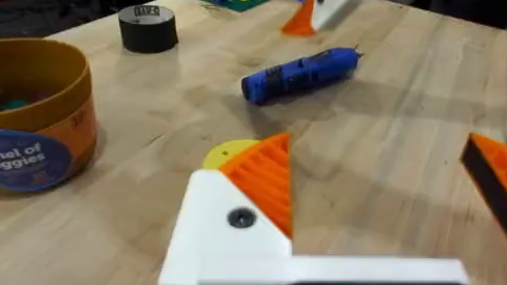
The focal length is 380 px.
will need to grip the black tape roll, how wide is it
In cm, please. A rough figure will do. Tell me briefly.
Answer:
The black tape roll is roughly 8 centimeters across.
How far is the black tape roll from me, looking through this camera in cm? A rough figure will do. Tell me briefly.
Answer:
The black tape roll has a depth from the camera of 58 centimeters.
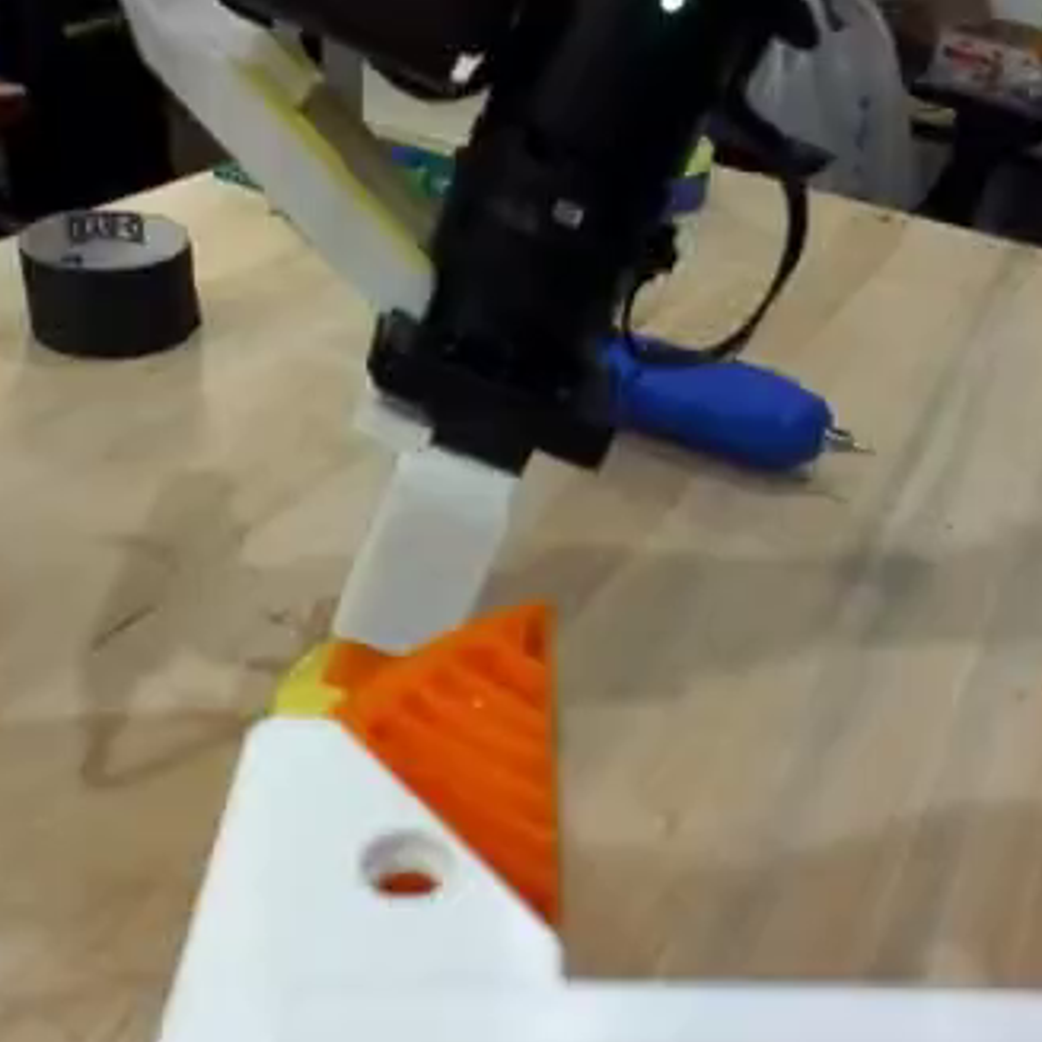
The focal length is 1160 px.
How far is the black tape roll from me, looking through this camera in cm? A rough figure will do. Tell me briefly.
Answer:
The black tape roll has a depth from the camera of 58 centimeters.
